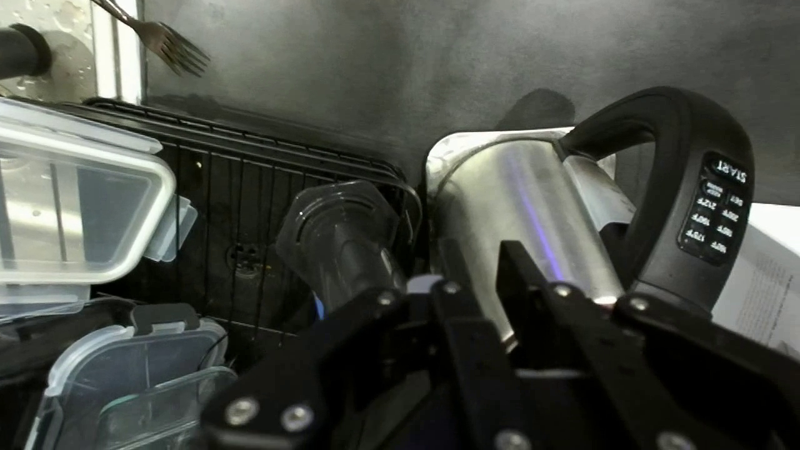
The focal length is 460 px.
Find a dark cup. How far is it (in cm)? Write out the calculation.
Pixel: (344, 230)
Edge pixels: (285, 263), (397, 221)
Apparent span = sqrt((397 - 285)**2 + (263 - 221)**2) = 120 px
True span ~ 9.8 cm
Distance from the camera = focal length * true span / apparent span = 460 * 9.8 / 120 = 37.6 cm
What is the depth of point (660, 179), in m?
0.218
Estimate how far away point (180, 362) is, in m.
0.438
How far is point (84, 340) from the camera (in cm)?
35.4
